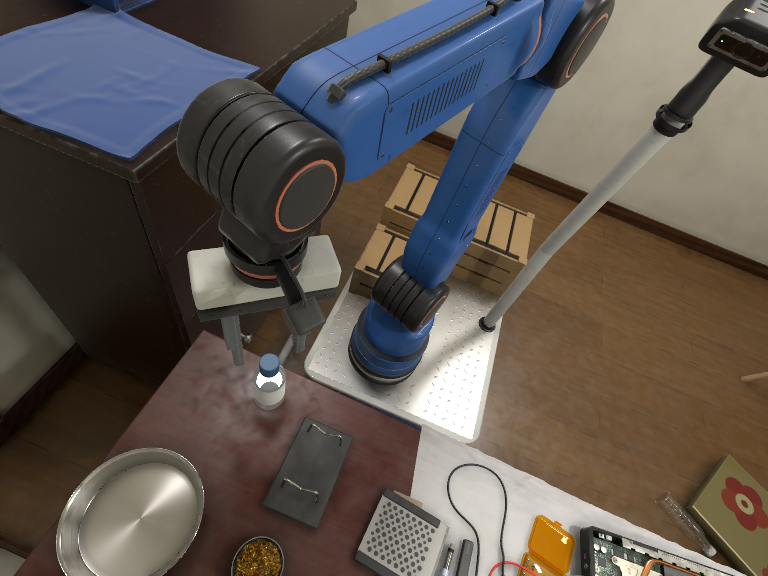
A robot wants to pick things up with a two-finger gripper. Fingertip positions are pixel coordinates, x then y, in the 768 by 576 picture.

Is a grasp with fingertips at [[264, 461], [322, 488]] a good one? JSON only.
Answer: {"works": false, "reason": "finger_hits_object"}

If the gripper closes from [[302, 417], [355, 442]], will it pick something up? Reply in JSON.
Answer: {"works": false, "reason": "off_balance"}

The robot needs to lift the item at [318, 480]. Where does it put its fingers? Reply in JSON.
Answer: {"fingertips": [[281, 456], [339, 482]]}

